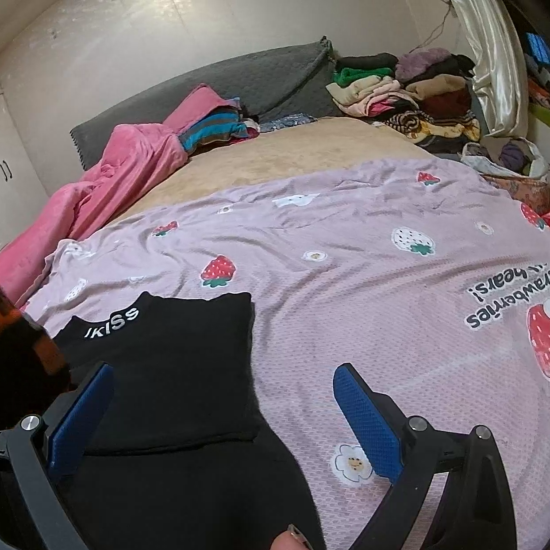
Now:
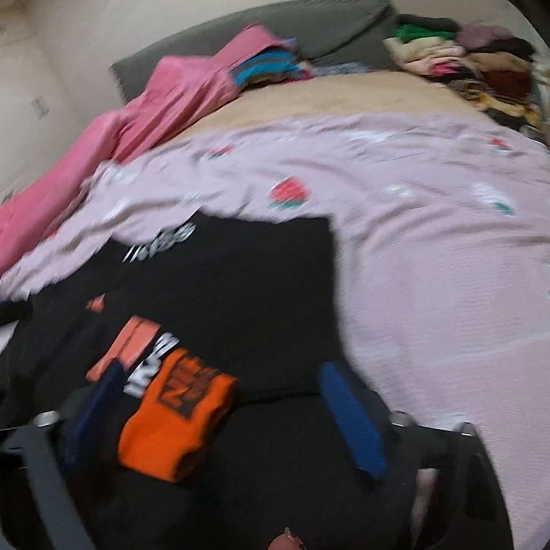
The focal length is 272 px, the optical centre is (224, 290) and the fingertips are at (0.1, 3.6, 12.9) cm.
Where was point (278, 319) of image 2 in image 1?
[203, 384]
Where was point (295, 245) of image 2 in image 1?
[218, 321]
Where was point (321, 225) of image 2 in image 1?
[244, 298]
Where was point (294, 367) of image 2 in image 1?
[214, 420]
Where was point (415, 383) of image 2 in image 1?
[312, 425]
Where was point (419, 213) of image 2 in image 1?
[332, 274]
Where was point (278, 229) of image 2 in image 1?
[208, 307]
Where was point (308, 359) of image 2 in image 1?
[228, 413]
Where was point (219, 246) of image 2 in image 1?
[159, 325]
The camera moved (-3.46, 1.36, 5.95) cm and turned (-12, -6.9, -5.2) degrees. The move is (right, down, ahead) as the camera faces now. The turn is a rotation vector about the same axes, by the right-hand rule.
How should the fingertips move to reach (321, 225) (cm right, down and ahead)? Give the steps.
Same point in image 1: (244, 298)
Lens distortion: too large to triangulate
Estimated depth ~ 23.4 cm
Right of the camera ~ 9.0 cm
Down from the camera ~ -6.0 cm
Offset = (right, down, depth) - fingertips = (9.0, -6.0, 23.4) - (0.1, 3.6, 12.9) = (8.9, -9.6, 10.5) cm
Between the fingers? no
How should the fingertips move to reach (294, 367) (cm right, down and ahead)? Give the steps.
Same point in image 1: (214, 420)
Lens distortion: too large to triangulate
Estimated depth ~ 16.3 cm
Right of the camera ~ 4.5 cm
Down from the camera ~ 4.8 cm
Offset = (right, down, depth) - fingertips = (4.5, 4.8, 16.3) - (0.1, 3.6, 12.9) = (4.4, 1.2, 3.4) cm
Between the fingers? no
